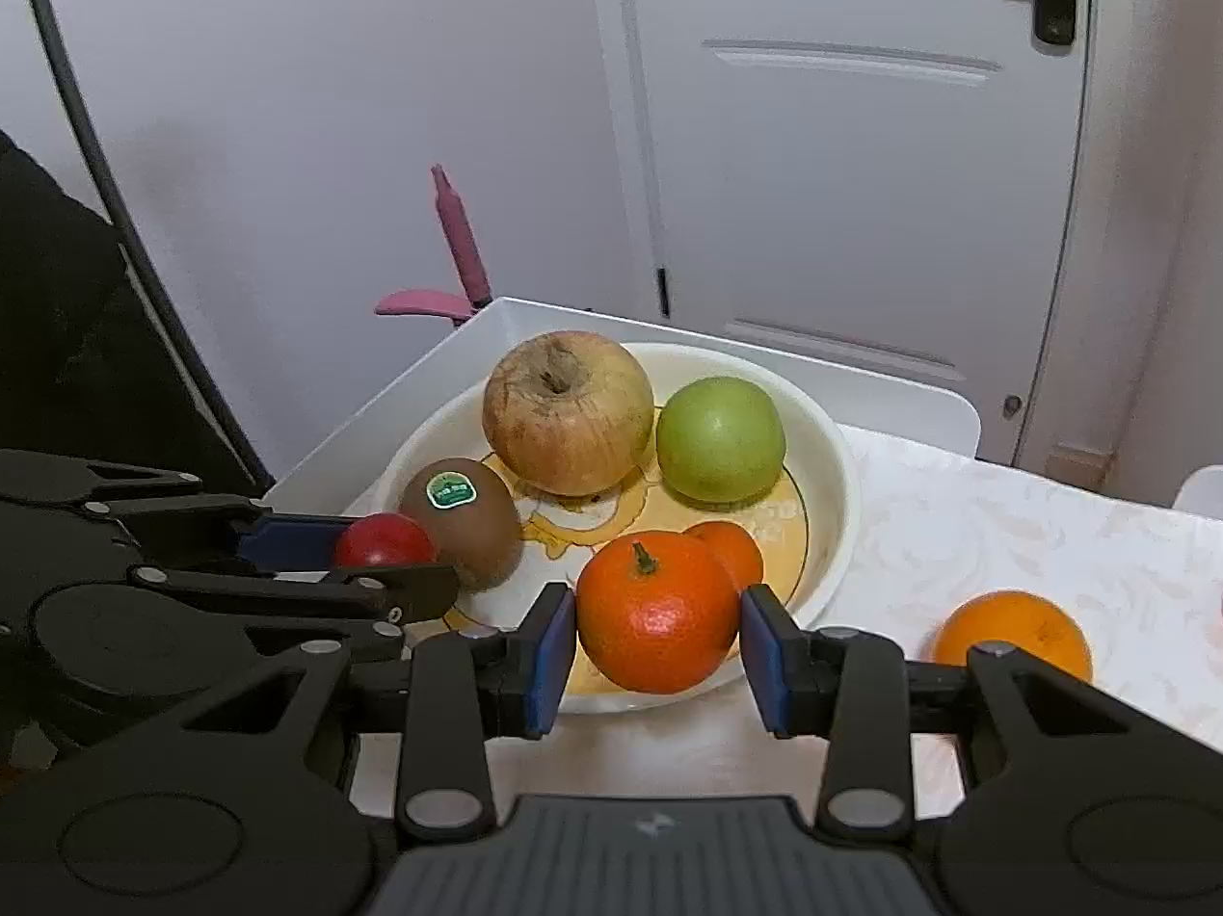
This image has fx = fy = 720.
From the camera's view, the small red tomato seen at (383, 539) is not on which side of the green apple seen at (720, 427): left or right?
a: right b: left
a
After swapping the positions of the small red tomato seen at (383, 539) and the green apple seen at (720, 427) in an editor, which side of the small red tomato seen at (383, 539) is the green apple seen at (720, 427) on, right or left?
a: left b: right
a
